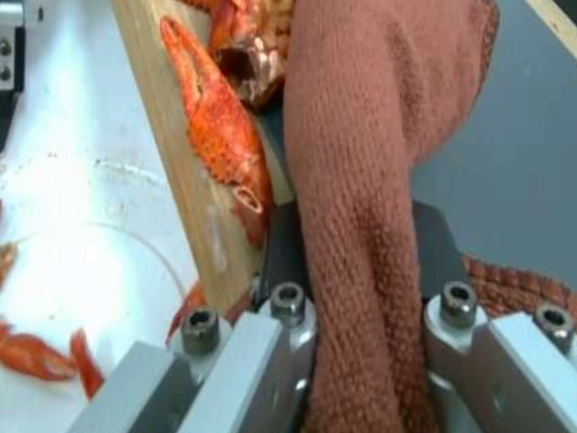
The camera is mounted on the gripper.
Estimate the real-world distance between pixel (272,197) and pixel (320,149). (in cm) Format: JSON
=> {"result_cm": 4.2}
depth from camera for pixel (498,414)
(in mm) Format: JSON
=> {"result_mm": 77}
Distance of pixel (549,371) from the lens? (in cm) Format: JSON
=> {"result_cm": 6.8}
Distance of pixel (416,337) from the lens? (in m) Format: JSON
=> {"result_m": 0.093}
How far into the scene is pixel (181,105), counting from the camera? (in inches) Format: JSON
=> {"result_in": 6.1}
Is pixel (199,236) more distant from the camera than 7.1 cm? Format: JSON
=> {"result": true}
